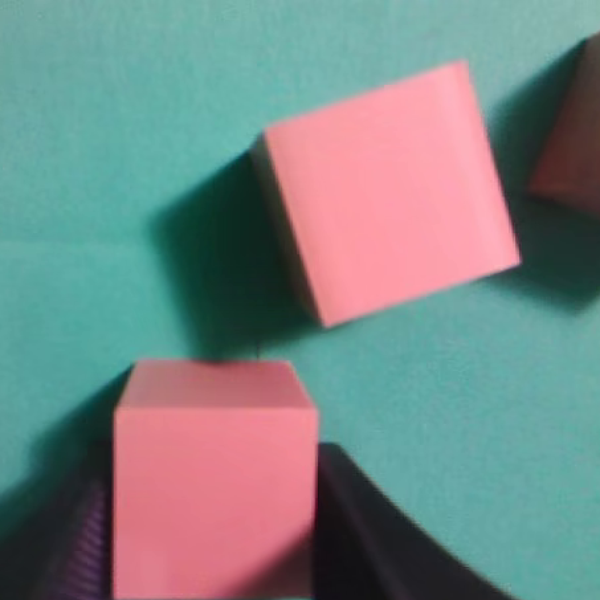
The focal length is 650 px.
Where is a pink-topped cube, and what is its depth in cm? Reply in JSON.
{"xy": [216, 440], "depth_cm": 9.8}
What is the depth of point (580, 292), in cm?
12.8
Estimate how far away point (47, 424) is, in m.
0.129
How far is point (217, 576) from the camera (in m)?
0.099
